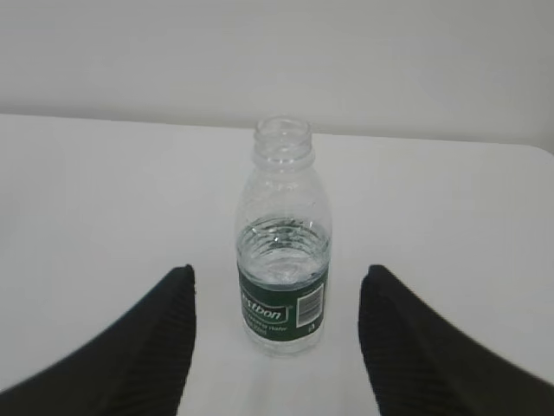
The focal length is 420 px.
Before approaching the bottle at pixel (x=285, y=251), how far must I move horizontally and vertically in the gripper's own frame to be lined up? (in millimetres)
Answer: 7 millimetres to the right / 52 millimetres down.
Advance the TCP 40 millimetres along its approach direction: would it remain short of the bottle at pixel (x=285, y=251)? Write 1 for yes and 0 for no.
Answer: 1
